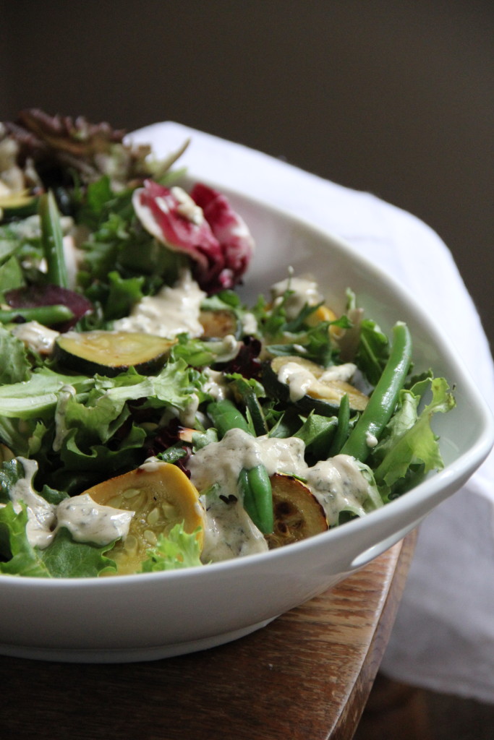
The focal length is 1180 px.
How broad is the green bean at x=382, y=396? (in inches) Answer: 0.4 in
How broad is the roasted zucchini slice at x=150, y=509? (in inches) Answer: 1.6 in
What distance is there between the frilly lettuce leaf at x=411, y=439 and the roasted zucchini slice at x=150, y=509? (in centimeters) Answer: 10.1 cm
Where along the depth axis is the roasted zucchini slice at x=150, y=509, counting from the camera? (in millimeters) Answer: 432 mm
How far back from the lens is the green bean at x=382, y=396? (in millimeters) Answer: 474 mm
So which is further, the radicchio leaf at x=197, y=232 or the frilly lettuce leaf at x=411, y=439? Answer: the radicchio leaf
